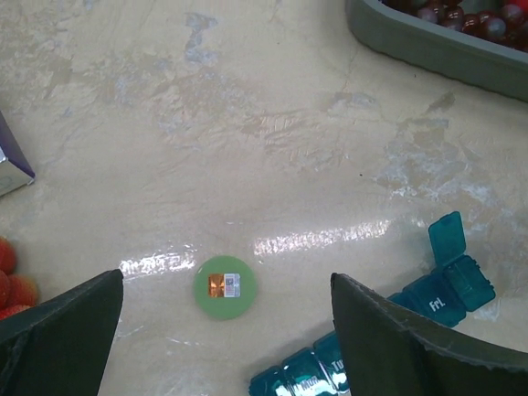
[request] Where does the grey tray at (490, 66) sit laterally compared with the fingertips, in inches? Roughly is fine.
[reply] 8 in right.
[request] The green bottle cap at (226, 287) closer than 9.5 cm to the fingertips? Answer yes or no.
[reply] No.
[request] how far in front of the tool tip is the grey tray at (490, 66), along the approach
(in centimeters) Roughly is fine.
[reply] 20 cm.
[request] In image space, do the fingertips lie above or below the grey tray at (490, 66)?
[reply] Below.
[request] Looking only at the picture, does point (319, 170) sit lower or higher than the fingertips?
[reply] Higher.
